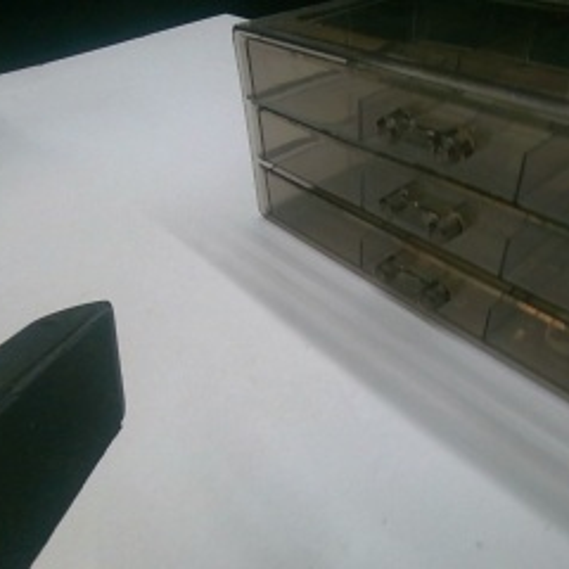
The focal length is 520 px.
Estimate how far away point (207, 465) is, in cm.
18.3
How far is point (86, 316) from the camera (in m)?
0.081
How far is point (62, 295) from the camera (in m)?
0.260
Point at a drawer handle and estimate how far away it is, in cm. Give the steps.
Location: (418, 285)
Opposite edges: (381, 263), (446, 303)
Size in the image = sqrt((446 - 381)^2 + (303 - 263)^2) = 76 px
Physical size ≈ 3.5 cm
Depth = focal length * physical size / size in the image = 520 * 3.5 / 76 = 23.9 cm
